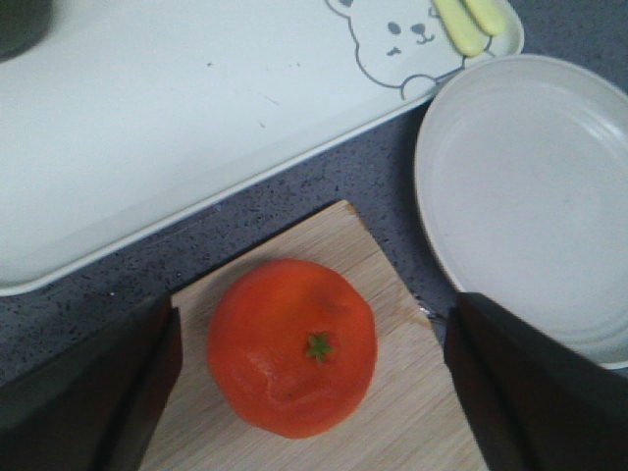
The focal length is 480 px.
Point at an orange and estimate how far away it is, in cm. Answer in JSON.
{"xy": [292, 342], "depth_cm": 18.3}
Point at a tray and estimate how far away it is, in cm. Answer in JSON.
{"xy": [149, 108], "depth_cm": 26.9}
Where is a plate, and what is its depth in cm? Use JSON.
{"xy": [522, 162], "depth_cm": 31.7}
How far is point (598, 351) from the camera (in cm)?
27.2
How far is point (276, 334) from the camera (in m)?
0.183
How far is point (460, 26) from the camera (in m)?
0.332
